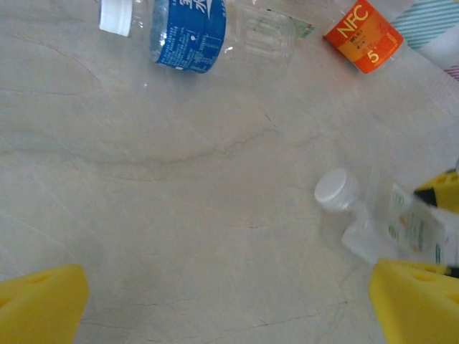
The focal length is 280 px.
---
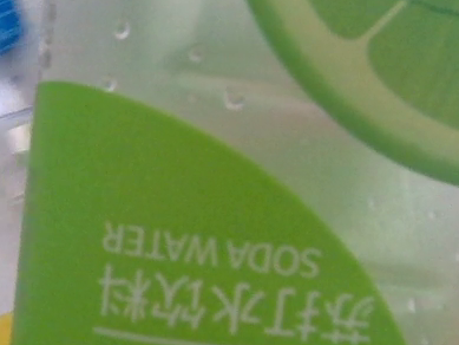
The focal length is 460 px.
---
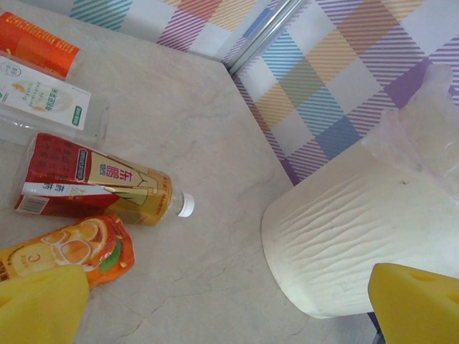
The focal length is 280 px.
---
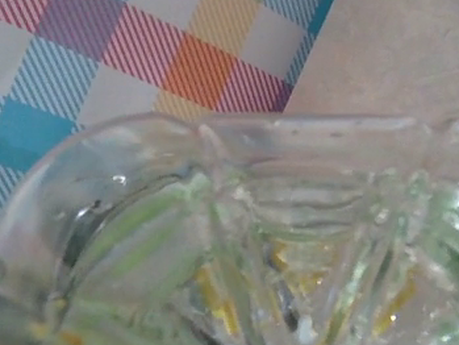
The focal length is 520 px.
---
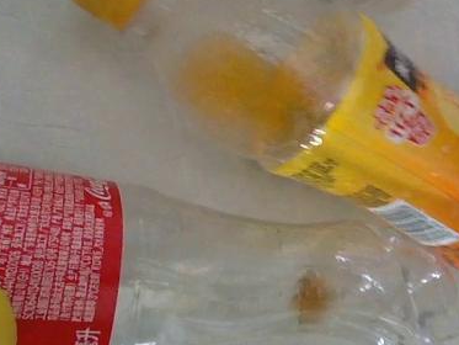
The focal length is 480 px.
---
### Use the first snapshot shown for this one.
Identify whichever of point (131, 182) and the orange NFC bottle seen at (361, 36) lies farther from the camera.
The orange NFC bottle seen at (361, 36) is more distant.

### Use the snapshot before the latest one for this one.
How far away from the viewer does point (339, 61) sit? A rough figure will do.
Point (339, 61) sits about 66 centimeters away.

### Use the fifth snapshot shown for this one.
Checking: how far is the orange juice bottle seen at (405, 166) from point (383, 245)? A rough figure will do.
I'd say 7 centimeters.

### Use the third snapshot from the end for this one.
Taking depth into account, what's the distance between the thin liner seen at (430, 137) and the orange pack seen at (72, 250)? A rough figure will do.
roughly 37 centimeters

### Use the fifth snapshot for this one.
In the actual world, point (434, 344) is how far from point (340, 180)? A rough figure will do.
Estimated: 12 centimeters.

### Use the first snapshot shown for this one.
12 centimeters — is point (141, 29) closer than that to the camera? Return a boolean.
false

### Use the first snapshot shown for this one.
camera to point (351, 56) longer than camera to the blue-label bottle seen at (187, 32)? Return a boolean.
true

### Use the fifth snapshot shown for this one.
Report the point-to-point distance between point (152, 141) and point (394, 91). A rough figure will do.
It comes to 9 centimeters.

